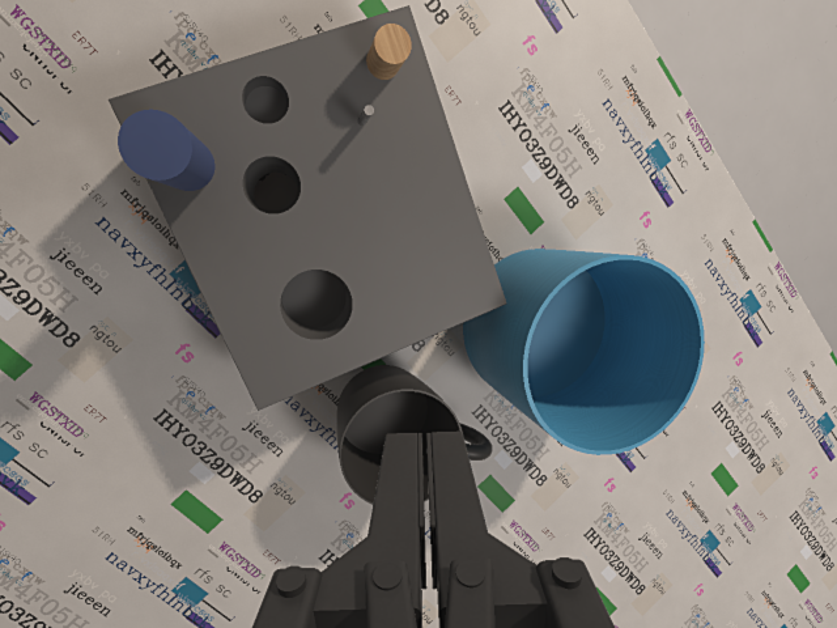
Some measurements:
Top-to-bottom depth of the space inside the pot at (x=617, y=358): 0.093 metres
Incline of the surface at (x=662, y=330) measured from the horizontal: 90 deg
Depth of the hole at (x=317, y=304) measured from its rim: 0.034 metres
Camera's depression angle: 73 deg
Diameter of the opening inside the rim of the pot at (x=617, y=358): 0.108 metres
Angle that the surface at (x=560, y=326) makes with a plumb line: 90 deg
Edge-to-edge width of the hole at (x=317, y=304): 0.037 metres
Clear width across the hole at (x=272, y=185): 0.027 metres
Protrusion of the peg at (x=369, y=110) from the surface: 0.025 metres
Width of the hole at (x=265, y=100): 0.022 metres
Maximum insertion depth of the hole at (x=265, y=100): 0.018 metres
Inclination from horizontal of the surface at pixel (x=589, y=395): 89 deg
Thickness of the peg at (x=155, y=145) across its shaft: 0.024 metres
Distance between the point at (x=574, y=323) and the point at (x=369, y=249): 0.185 metres
